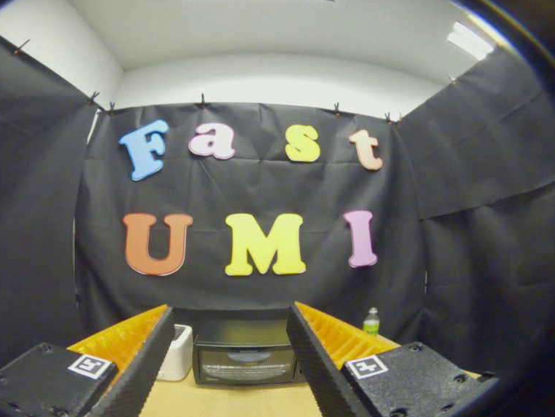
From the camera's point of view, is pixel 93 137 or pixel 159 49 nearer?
pixel 93 137

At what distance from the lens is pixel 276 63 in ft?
5.76

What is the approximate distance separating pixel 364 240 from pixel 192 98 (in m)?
1.29

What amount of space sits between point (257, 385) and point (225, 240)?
0.68 metres

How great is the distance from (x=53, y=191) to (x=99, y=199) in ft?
0.80

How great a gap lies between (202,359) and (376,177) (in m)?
1.26

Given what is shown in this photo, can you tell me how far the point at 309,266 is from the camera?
3.313ft

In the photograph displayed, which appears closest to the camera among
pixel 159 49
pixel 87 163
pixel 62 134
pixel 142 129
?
pixel 62 134

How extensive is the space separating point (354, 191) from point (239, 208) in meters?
0.60

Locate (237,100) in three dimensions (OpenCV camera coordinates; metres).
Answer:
(-0.207, -0.731, 1.220)

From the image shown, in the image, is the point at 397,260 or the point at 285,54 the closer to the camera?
the point at 397,260

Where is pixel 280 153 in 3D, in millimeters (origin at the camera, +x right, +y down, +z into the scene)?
(23, -322, 1165)

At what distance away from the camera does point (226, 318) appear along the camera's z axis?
2.784ft

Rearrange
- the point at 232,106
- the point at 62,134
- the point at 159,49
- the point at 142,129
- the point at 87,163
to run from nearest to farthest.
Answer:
1. the point at 62,134
2. the point at 87,163
3. the point at 142,129
4. the point at 232,106
5. the point at 159,49

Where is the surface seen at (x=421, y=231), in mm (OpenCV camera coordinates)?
(864, 138, 1177)

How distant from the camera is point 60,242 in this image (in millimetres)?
621

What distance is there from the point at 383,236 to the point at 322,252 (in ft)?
1.25

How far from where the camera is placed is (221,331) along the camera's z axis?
0.59 metres

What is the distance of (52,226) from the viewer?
0.59 metres

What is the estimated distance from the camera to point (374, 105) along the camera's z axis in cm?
167.6

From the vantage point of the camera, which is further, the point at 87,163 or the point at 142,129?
the point at 142,129

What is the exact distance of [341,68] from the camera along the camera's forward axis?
6.013 ft

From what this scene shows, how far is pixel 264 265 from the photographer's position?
3.191 ft
